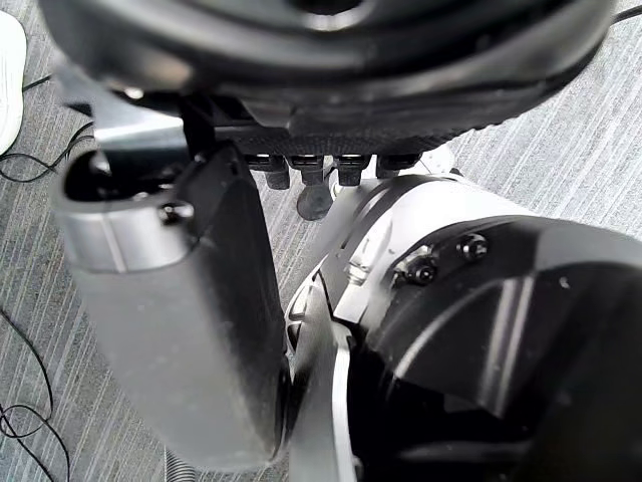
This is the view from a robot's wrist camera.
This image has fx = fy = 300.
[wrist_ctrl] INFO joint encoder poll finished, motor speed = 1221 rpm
(1) Pixel <337, 420> — depth in centimetres? Reply in plain English.
Solution: The distance from the camera to pixel <337, 420> comes out to 6.7 cm.
(2) Work out whether the grey carpet at <603, 150> or pixel <458, 404> is the more distant one. Reply in plain English.
Solution: In this photo, of the grey carpet at <603, 150> and pixel <458, 404>, the more distant one is the grey carpet at <603, 150>.
(3) how far pixel <515, 263> from the grey carpet at <603, 150>
Report lengths in centimetres. Reply in plain English.
Solution: The vector from pixel <515, 263> to the grey carpet at <603, 150> has a length of 70.6 cm.
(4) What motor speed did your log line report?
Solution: 1221 rpm
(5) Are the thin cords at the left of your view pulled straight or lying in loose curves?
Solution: Lying in loose curves
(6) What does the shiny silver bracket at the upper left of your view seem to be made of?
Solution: Metal, by the look of it
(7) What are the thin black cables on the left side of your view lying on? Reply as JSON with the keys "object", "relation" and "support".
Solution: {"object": "thin black cables", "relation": "on", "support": "grey carpet"}
